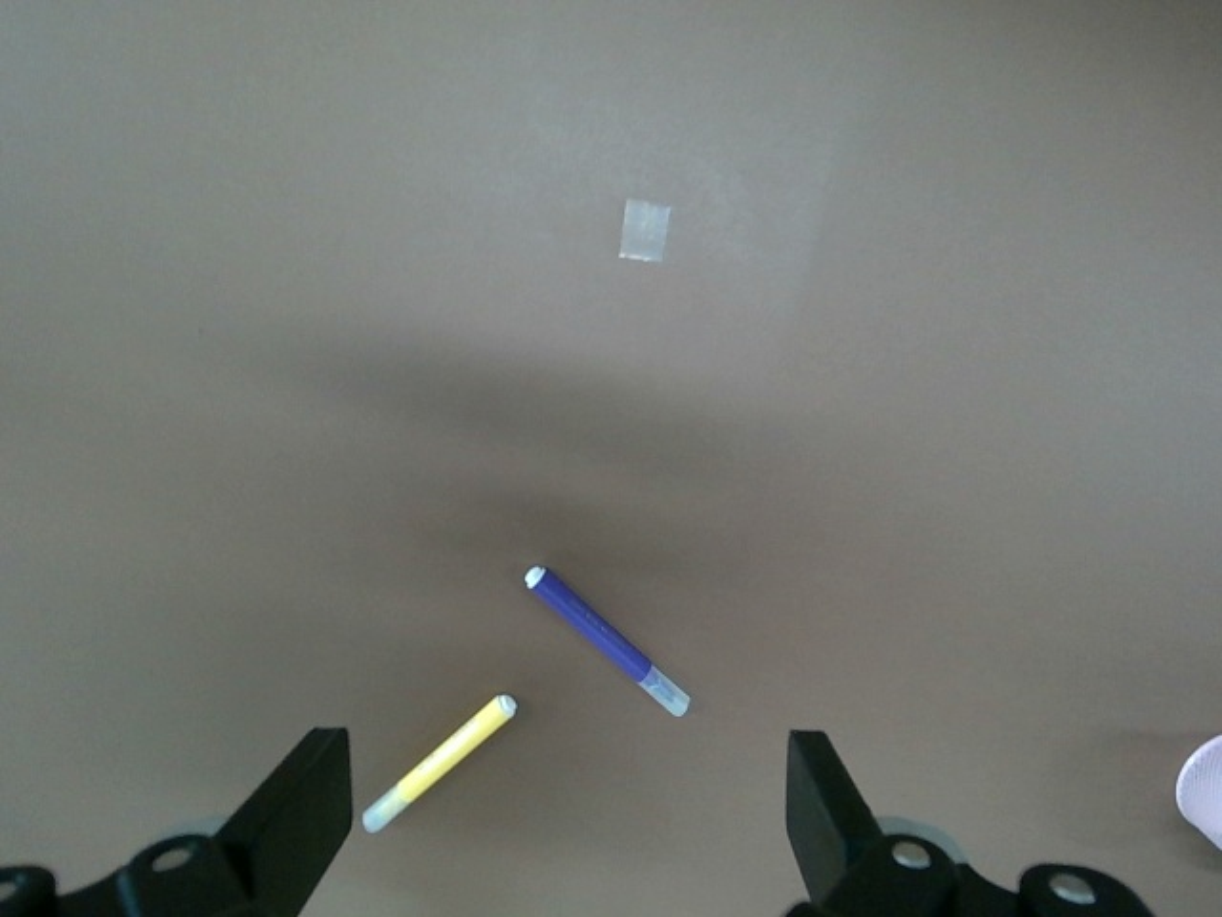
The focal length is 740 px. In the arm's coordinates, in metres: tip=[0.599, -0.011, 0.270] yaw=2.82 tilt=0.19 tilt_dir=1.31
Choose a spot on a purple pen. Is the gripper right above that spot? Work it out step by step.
Purple pen: pixel (545, 583)
Spot straight below the gripper: (592, 442)
Gap right in the picture: about -0.030 m
Gap up in the picture: about -0.083 m
Picture right, in the arm's axes = (cos(yaw), sin(yaw)) = (cos(2.82), sin(2.82)) = (-0.949, 0.316)
Picture up, in the arm's axes = (-sin(yaw), cos(yaw)) = (-0.316, -0.949)
Move = gap right * picture right + gap up * picture up = -0.030 * (-0.949, 0.316) + (-0.083) * (-0.316, -0.949) = (0.055, 0.069) m
Goal = tip + move = (0.599, -0.011) + (0.055, 0.069) = (0.654, 0.058) m
Distance to move = sqrt(0.055^2 + 0.069^2) = 0.088 m
Lined up (within 0.02 m)? 0.088 >= 0.02, so no
